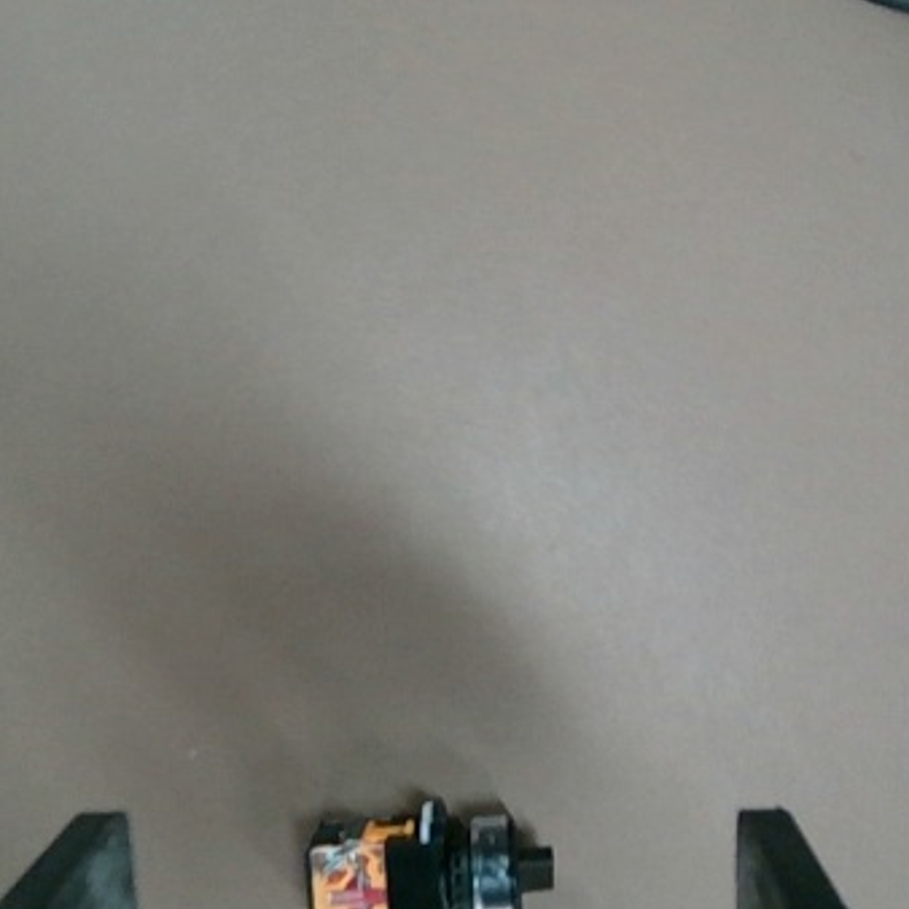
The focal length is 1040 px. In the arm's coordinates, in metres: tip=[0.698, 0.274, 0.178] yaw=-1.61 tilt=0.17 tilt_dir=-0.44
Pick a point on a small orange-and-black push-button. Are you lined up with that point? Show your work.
Small orange-and-black push-button: at (415, 878)
Where the gripper would land: (429, 673)
Error right in the picture ≈ -0.005 m
Error up in the picture ≈ -0.059 m
Picture right, in the arm's axes = (cos(yaw), sin(yaw)) = (cos(-1.61), sin(-1.61)) = (-0.039, -0.999)
Picture up, in the arm's axes = (-sin(yaw), cos(yaw)) = (0.999, -0.039)
Move = error right × picture right + error up × picture up = -0.005 × (-0.039, -0.999) + (-0.059) × (0.999, -0.039) = (-0.059, 0.007) m
Target = tip + move = (0.698, 0.274) + (-0.059, 0.007) = (0.639, 0.281) m
Length of the move = √((-0.059)² + 0.007²) = 0.059 m
Lined up (within 0.02 m)? 0.059 ≥ 0.02, so no
